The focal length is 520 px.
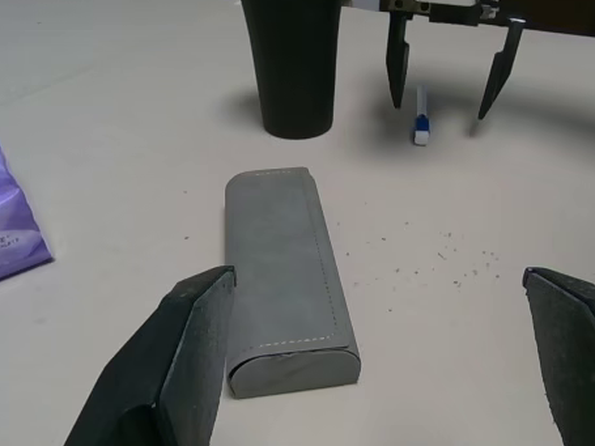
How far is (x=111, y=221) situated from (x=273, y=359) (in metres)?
0.182

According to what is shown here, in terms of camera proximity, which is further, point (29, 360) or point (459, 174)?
point (459, 174)

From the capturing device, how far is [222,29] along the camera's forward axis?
69.8 centimetres

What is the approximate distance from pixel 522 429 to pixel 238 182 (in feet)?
0.693

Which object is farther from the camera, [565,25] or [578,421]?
[565,25]

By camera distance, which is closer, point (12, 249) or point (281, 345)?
point (281, 345)

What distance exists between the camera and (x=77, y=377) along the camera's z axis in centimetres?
24.4

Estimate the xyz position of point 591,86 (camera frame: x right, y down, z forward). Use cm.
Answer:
(29.6, -13.8, 49.9)

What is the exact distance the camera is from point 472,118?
45.2 cm

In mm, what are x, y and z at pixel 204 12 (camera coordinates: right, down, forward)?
(-131, -301, 768)

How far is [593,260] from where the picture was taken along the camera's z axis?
28.7cm

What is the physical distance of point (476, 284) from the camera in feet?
0.912

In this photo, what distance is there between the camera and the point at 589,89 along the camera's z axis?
0.497 m

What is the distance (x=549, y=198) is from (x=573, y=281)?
270 millimetres

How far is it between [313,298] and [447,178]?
0.181 metres

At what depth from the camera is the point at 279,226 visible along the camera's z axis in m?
0.286

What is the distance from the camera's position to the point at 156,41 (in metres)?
0.661
